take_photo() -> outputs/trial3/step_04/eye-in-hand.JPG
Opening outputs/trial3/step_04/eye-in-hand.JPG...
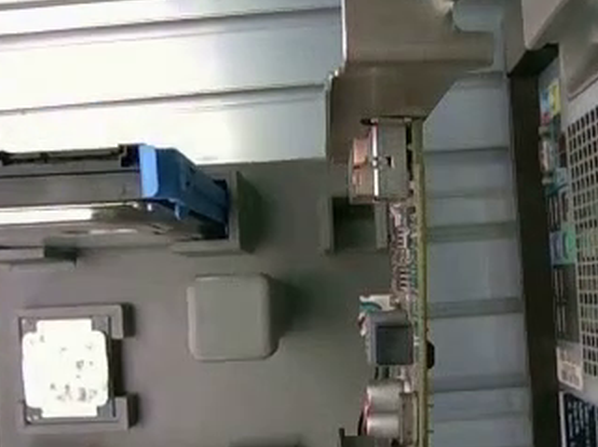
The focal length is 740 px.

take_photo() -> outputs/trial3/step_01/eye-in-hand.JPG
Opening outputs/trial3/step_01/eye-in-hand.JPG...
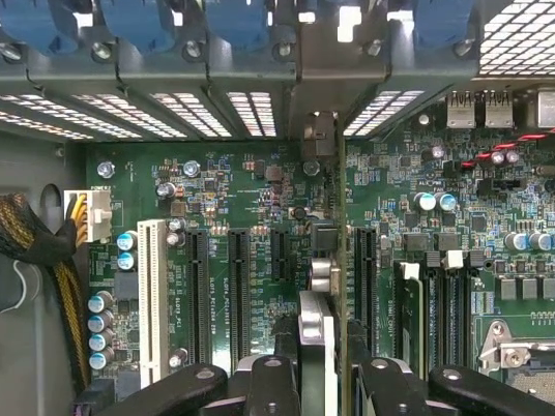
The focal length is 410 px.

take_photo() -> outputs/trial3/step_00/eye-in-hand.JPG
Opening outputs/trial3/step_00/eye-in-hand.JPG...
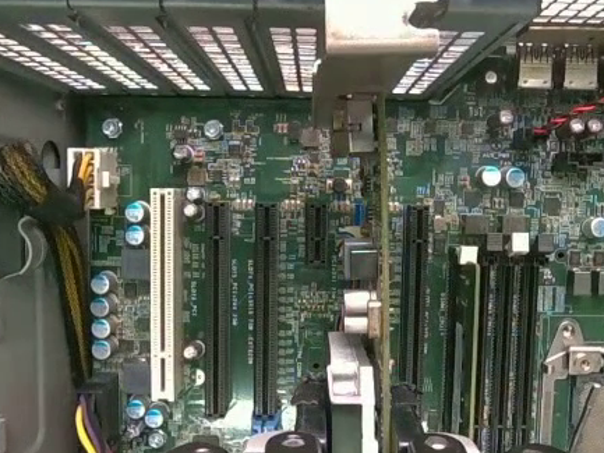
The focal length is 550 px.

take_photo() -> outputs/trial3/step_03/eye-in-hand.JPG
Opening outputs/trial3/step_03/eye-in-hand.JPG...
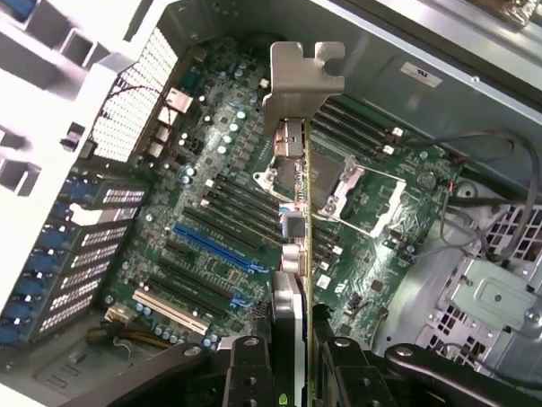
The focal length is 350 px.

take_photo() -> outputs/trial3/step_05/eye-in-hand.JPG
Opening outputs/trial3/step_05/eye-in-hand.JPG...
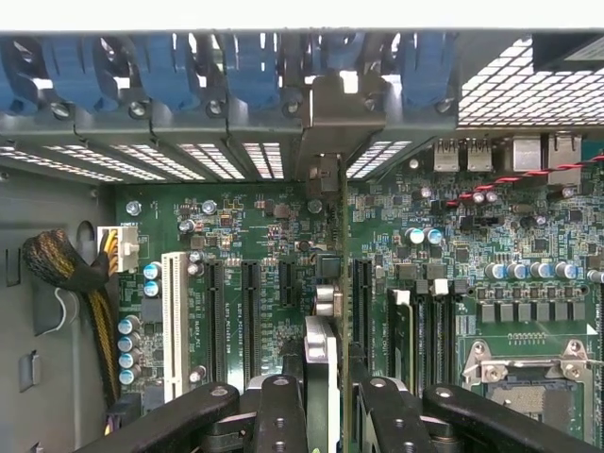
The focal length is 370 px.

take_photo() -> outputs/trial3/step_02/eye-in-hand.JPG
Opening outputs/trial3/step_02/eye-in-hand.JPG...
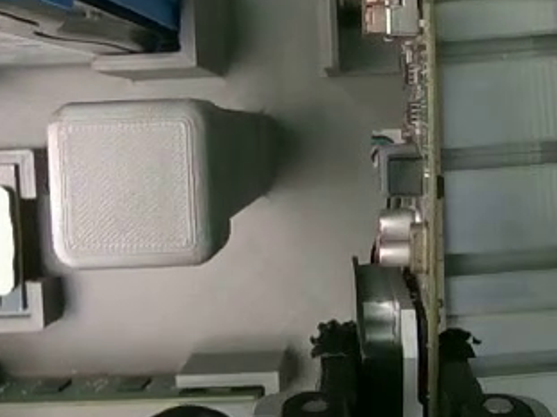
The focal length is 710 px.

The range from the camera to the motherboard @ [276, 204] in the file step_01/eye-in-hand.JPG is 20.1cm.
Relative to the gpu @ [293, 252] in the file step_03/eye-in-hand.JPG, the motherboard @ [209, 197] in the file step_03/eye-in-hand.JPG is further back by 21.8cm.
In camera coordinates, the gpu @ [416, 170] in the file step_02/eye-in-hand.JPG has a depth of 14.6cm.
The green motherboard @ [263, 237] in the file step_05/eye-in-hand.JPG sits 20.8cm from the camera.
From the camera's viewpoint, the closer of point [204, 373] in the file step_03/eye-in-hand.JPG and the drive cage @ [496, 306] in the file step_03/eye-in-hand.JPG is point [204, 373] in the file step_03/eye-in-hand.JPG.
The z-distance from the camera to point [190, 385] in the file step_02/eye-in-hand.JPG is 25.2cm.
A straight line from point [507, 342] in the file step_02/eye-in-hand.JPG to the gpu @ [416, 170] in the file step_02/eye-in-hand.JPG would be 14.3cm long.
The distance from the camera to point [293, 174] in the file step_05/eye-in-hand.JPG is 17.7cm.
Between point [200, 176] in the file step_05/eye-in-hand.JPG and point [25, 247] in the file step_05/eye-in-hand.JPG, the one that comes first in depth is point [25, 247] in the file step_05/eye-in-hand.JPG.
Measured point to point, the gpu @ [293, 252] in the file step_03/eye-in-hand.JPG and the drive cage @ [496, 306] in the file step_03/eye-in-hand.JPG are 24.7cm apart.
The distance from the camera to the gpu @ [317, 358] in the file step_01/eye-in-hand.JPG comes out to 12.3cm.
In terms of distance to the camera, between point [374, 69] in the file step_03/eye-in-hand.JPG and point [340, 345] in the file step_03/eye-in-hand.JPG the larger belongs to point [374, 69] in the file step_03/eye-in-hand.JPG.
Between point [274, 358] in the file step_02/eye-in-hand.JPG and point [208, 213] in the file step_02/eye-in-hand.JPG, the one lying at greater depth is point [274, 358] in the file step_02/eye-in-hand.JPG.
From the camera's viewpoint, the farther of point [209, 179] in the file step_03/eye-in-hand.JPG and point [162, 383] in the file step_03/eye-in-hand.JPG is point [209, 179] in the file step_03/eye-in-hand.JPG.
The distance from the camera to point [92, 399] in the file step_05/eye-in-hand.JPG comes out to 19.2cm.
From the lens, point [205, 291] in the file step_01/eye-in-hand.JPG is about 20.1cm away.
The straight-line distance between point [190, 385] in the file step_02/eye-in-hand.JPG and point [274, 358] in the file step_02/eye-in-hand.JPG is 3.0cm.
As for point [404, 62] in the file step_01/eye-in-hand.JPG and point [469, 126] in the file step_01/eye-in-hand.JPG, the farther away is point [469, 126] in the file step_01/eye-in-hand.JPG.
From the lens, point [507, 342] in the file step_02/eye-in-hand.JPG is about 26.3cm away.
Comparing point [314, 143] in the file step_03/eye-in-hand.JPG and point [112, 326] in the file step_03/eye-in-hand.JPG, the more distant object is point [314, 143] in the file step_03/eye-in-hand.JPG.
